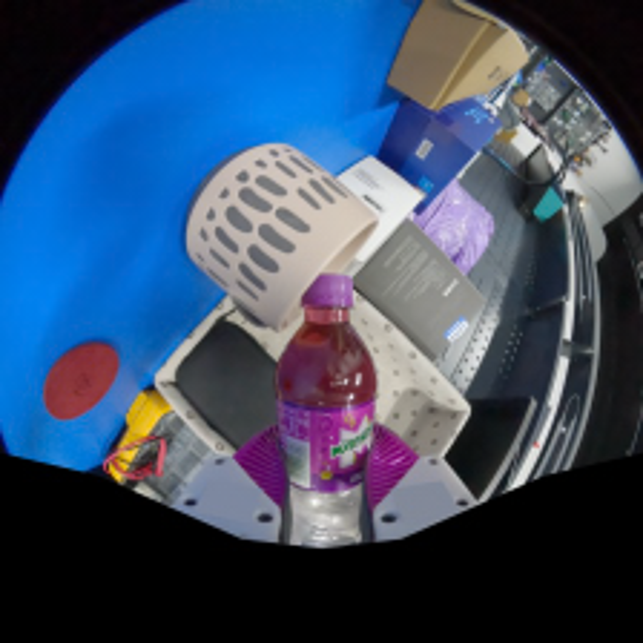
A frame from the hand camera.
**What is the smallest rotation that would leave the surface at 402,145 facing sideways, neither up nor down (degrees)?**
4

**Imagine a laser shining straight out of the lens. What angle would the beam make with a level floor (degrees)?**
1

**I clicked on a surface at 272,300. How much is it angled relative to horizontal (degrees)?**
89

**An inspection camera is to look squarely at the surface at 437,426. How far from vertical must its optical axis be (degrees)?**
10

